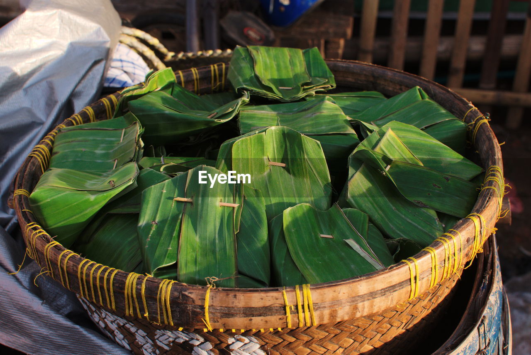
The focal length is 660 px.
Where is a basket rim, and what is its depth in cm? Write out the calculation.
Pixel: (276, 294)
Endpoints: (39, 261), (500, 208)
Apparent size = √((500 − 39)² + (261 − 208)²) = 464 px
True size ≈ 54.0 cm
Depth = focal length × true size / apparent size = 660 × 54.0 / 464 = 76.8 cm
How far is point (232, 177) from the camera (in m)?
0.864
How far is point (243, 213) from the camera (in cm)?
84.7
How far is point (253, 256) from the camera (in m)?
0.805
